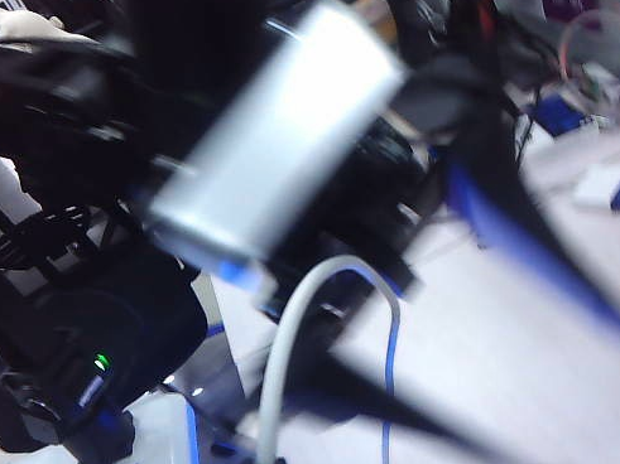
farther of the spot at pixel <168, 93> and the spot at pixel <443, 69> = the spot at pixel <443, 69>
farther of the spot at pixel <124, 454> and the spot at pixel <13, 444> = the spot at pixel <13, 444>
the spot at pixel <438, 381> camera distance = 50.9 cm
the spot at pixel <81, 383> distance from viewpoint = 52.1 cm
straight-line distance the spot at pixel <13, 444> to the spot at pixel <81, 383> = 84.8 cm
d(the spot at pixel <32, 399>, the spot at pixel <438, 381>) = 35.7 cm
